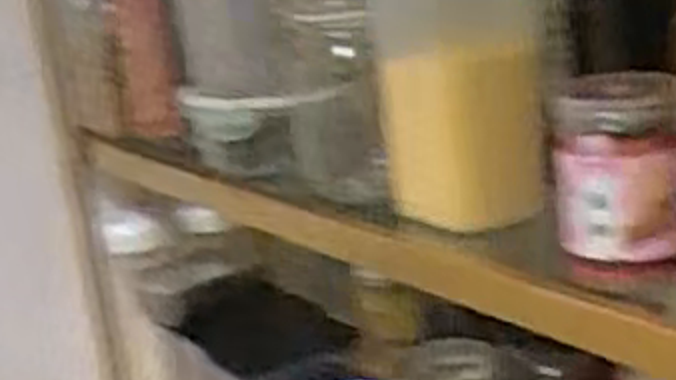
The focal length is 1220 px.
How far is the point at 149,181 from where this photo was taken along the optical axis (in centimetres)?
118.0

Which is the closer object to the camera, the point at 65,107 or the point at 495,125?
the point at 495,125

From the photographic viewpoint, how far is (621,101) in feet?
2.224

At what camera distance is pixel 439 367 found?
113.3 centimetres

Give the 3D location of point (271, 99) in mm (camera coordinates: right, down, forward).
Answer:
(-54, -73, 990)

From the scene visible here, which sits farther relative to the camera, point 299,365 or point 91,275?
point 91,275

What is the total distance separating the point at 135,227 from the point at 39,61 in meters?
0.212

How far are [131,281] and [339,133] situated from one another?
0.433m

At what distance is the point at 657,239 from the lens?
66.2 centimetres

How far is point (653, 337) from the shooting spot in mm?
636

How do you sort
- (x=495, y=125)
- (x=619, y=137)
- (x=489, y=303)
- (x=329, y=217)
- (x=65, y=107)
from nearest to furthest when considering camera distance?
1. (x=619, y=137)
2. (x=489, y=303)
3. (x=495, y=125)
4. (x=329, y=217)
5. (x=65, y=107)

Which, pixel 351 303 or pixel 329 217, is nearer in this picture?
pixel 329 217

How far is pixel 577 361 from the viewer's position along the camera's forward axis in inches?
44.27

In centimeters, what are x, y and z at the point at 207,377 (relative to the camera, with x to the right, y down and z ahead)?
(-13.5, 19.3, 126.5)

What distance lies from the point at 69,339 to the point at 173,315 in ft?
0.688

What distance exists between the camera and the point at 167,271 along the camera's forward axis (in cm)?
133.4

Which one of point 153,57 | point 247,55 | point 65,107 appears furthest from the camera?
point 65,107

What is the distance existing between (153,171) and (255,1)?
0.818 ft

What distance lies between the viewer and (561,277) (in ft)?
2.361

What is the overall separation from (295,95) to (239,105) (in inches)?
2.79

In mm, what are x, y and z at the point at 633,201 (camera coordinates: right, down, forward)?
(162, 6, 661)

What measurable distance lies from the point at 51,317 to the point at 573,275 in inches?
34.49

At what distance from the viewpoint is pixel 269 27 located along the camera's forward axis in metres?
0.967
